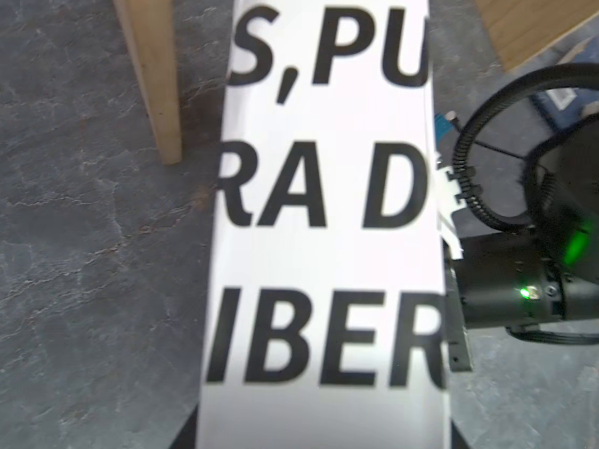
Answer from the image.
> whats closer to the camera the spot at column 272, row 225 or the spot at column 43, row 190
the spot at column 272, row 225
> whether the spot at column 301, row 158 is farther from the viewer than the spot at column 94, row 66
no
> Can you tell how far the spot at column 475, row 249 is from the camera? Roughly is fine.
23cm
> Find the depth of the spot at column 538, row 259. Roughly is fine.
21cm
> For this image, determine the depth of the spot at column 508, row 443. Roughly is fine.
33cm
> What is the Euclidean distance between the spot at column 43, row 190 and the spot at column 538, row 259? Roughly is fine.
33cm
